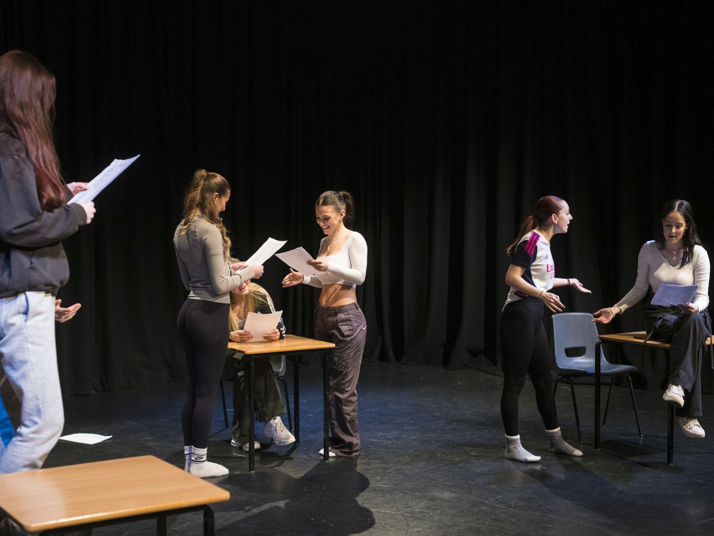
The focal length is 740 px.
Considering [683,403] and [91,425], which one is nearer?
[683,403]

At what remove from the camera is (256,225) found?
26.6 ft

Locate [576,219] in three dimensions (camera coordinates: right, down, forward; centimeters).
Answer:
(206, -46, 704)

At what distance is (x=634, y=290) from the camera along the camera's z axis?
4.84 m

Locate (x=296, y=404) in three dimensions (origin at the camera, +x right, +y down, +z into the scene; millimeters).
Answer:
(-386, 868, 4729)

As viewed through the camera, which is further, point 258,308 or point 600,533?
point 258,308

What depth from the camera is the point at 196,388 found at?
3.96m

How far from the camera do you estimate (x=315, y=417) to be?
5.62 metres

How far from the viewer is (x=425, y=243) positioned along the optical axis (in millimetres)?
8246

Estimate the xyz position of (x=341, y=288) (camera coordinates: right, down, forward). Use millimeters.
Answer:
(-94, 125, 4495)

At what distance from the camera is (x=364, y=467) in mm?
4286

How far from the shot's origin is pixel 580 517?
347cm

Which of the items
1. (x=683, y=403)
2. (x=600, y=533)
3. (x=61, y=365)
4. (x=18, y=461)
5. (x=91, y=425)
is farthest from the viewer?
(x=61, y=365)

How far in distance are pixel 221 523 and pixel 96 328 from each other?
389 cm

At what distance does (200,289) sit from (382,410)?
246cm

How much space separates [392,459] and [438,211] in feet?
13.2

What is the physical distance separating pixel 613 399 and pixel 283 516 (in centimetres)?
368

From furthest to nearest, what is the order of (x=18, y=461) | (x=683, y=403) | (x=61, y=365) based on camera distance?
1. (x=61, y=365)
2. (x=683, y=403)
3. (x=18, y=461)

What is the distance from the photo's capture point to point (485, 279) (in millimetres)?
7779

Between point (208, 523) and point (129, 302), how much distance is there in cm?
557

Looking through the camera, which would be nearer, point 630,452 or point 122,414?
point 630,452

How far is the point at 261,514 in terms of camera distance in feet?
11.5

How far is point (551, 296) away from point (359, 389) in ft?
9.63
